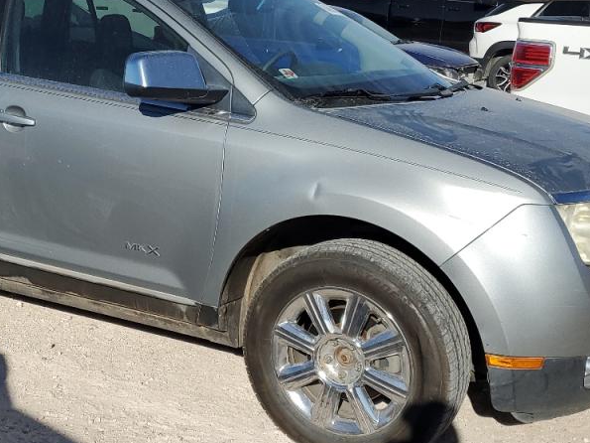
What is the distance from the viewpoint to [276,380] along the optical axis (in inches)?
153

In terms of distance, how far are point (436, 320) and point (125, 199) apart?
1.37m

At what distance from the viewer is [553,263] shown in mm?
3450

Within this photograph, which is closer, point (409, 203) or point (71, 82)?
point (409, 203)

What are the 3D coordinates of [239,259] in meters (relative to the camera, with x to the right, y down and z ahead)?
(-0.22, 0.15, 3.91)

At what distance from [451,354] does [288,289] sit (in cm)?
66

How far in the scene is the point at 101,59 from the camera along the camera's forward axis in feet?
13.8

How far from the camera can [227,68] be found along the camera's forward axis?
12.9ft

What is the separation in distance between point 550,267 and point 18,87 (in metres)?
2.35

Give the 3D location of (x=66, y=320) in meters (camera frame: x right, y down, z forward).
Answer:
(-1.21, 0.52, 5.17)

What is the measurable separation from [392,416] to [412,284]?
0.52 metres

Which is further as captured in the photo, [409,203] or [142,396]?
[142,396]

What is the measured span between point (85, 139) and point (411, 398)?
1685 mm

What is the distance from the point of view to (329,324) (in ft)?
12.2

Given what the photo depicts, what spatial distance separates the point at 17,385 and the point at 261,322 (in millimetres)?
1229

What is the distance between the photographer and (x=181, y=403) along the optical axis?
13.9 feet

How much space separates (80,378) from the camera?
14.5ft

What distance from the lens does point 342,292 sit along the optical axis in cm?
368

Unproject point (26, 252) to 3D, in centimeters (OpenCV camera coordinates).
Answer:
(-119, 14, 432)

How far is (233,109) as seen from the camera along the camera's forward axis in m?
3.88
